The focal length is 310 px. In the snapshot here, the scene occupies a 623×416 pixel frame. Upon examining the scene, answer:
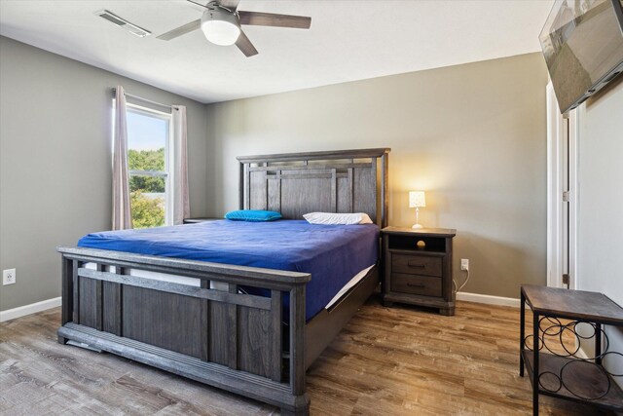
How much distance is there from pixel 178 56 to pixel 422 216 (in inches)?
121

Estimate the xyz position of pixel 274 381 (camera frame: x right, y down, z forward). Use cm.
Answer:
(-19, 87, 154)

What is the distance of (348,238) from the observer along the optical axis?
92.6 inches

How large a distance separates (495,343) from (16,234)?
13.6 ft

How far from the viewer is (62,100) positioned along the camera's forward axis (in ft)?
10.2

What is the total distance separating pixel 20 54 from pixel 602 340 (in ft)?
16.0

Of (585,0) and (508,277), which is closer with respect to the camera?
(585,0)

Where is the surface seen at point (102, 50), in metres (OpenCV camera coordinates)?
(-2.02, -1.53, 2.97)

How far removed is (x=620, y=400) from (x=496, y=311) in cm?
168

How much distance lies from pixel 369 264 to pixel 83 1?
3.02 meters

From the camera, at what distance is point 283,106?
13.8ft

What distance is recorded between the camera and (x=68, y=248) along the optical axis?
2217 millimetres

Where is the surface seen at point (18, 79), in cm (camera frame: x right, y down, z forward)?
(-266, -117, 279)

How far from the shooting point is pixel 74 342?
87.5 inches

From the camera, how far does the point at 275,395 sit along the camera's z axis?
150 centimetres

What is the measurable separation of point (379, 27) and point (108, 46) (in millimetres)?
2497

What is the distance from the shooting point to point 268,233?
2.60m

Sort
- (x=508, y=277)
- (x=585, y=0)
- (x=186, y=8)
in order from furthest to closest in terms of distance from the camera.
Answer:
1. (x=508, y=277)
2. (x=186, y=8)
3. (x=585, y=0)

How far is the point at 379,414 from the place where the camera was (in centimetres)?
153

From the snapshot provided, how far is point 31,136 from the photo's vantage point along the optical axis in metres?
2.88

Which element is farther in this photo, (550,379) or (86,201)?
(86,201)

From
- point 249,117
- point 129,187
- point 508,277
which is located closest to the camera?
point 508,277

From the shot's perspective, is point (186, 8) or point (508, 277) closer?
point (186, 8)
